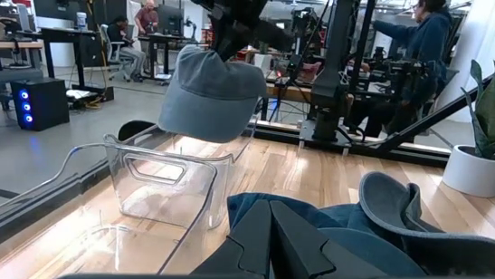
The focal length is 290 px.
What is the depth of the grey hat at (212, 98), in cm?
46.3
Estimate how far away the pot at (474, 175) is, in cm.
56.5
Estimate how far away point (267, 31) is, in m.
0.417
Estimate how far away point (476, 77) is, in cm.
57.3
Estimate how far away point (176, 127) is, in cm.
47.0
